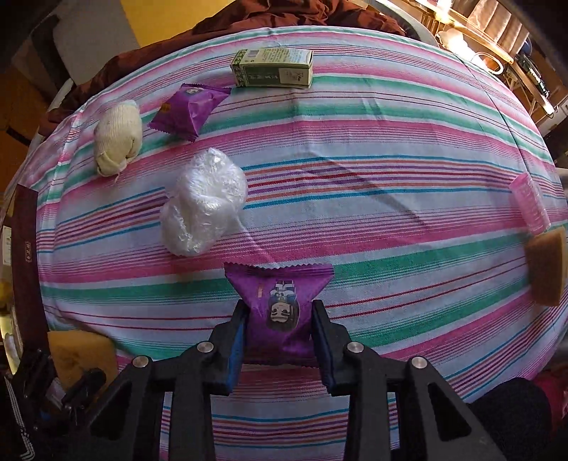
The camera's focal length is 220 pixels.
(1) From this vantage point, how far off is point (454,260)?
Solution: Estimated at 127 mm.
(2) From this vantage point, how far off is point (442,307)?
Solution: Estimated at 122 mm.
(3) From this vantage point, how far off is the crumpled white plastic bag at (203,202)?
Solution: Estimated at 117 mm.
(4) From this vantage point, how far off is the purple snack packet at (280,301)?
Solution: Estimated at 102 mm.
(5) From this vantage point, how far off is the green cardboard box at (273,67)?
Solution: Estimated at 142 mm.
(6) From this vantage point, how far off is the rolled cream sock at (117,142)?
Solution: Estimated at 134 mm.
